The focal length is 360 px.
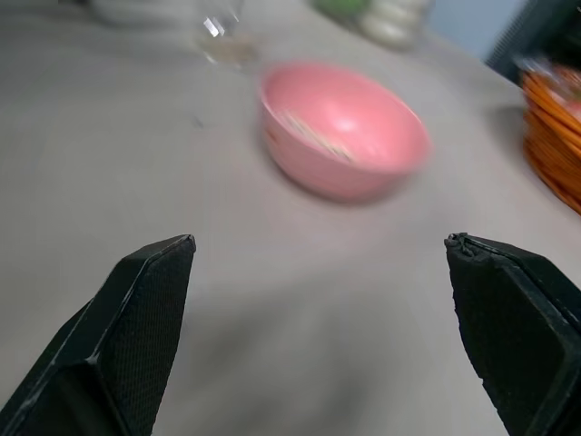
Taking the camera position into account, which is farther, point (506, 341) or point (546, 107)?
point (546, 107)

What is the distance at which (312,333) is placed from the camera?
17.1 cm

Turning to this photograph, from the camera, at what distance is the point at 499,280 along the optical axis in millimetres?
74

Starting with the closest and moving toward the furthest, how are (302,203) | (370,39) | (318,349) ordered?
(318,349) < (302,203) < (370,39)

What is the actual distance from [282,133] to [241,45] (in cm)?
20.9

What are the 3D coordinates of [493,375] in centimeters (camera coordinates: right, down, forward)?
(4.5, 3.4, 7.7)

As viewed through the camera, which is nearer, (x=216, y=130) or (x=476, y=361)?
(x=476, y=361)

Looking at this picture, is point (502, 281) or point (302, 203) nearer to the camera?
point (502, 281)

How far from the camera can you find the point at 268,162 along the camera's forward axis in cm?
26.2

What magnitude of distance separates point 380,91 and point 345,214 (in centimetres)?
11.9

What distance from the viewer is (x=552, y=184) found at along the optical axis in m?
0.364

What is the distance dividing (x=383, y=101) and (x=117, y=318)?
11.09 inches

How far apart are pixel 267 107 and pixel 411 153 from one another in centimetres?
11.0

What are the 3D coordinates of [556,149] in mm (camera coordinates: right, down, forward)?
(259, -65, 339)

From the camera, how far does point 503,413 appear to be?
0.074 metres

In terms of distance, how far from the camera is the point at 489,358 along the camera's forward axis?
0.078 m

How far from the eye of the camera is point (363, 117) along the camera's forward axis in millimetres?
299

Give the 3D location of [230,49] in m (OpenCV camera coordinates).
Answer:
(-0.058, -0.173, 0.368)

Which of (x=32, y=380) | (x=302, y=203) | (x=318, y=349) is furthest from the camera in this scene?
(x=302, y=203)

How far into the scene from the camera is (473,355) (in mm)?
85

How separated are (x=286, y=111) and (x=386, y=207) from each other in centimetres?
11.0

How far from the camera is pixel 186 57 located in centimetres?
33.6

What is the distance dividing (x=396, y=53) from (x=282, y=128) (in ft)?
1.341
